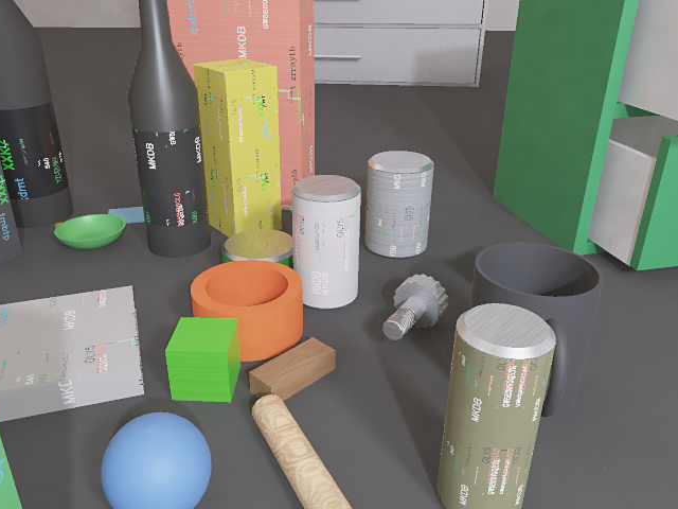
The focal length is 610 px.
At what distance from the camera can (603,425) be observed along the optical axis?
0.467 meters

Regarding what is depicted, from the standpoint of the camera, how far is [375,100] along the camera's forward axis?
1479mm

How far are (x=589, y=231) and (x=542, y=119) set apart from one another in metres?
0.147

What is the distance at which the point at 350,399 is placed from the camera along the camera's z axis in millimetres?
486

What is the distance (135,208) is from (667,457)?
682 millimetres

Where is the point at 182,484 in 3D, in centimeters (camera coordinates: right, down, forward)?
(-9.1, 13.3, 34.7)

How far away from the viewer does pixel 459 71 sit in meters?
1.605

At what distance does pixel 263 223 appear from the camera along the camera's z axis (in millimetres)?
759

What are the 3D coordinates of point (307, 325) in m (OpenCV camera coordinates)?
(-0.030, 0.068, 0.582)

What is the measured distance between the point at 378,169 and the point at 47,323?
37.0cm

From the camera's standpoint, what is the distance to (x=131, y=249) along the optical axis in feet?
2.372

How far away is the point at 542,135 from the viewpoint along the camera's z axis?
2.486 ft

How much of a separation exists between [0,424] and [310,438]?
0.237 m

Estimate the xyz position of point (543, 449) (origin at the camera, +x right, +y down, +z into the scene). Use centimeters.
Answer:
(14.6, 13.9, 44.3)

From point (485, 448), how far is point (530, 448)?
0.094 ft

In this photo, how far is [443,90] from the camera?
158.3 cm

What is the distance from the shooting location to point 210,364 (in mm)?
463
